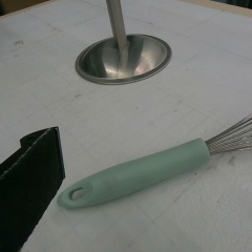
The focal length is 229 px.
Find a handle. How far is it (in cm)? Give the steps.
Pixel: (133, 173)
Endpoints: (56, 202), (208, 151)
Size in pixels = sqrt((208 - 56)^2 + (202 - 151)^2) = 160 px
Real size ≈ 12.5 cm
Depth = focal length * real size / size in pixels = 229 * 12.5 / 160 = 17.9 cm
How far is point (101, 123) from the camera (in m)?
0.248
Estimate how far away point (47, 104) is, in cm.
28.3
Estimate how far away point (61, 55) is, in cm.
37.5
